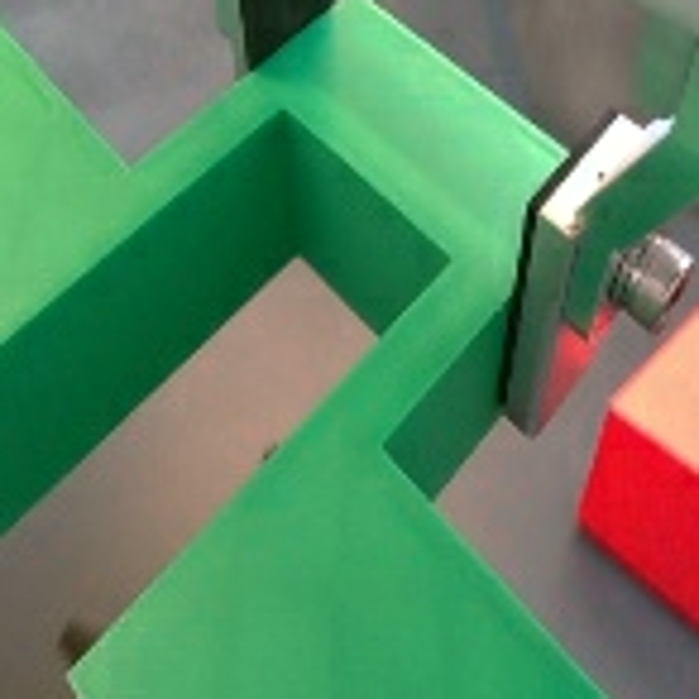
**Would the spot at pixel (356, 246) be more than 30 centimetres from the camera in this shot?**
no

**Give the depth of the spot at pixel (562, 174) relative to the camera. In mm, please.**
116 millimetres

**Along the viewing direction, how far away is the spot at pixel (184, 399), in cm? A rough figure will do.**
36 centimetres

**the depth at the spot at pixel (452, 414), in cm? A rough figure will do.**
13 centimetres

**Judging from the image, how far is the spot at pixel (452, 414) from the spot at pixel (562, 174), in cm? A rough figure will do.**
4 centimetres

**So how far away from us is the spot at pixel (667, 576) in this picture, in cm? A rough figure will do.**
30 centimetres

